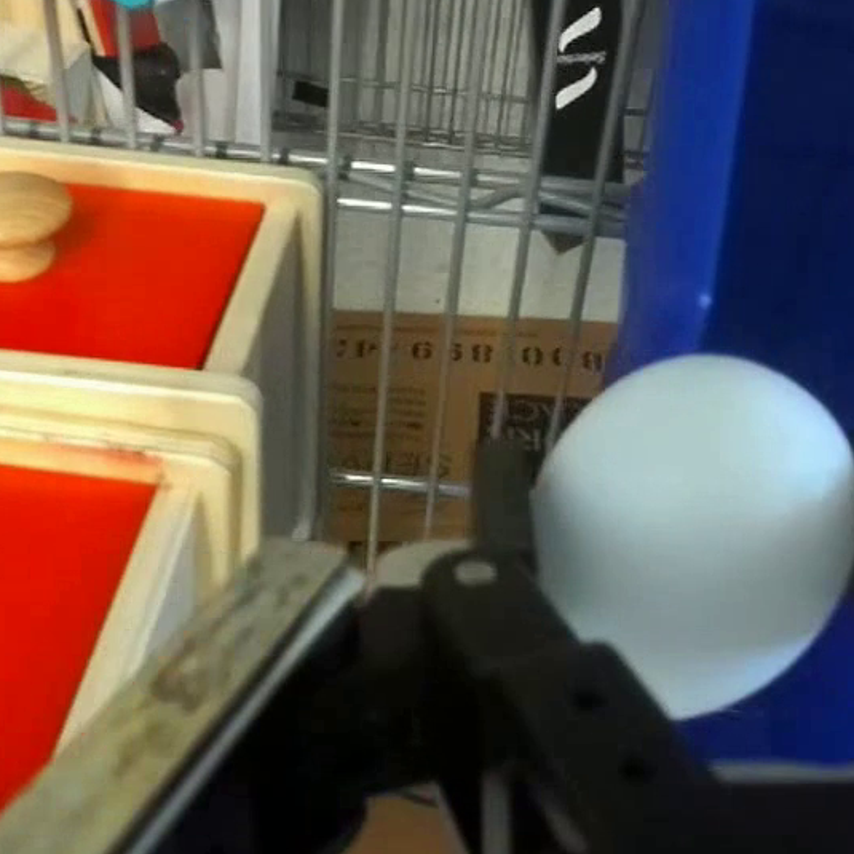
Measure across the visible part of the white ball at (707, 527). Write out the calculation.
Real size: about 4.2 cm
Endpoints: (579, 416), (822, 626)
Apparent size = sqrt((822 - 579)^2 + (626 - 416)^2) = 321 px
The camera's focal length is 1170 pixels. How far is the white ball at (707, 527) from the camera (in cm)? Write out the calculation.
Distance from the camera = focal length * real size / apparent size = 1170 * 4.2 / 321 = 15.3 cm
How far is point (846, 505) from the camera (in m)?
0.151
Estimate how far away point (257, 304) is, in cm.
30.5
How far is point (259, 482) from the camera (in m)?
0.274
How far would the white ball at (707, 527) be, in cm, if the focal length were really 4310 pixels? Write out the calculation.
Distance from the camera = focal length * real size / apparent size = 4310 * 4.2 / 321 = 56.4 cm
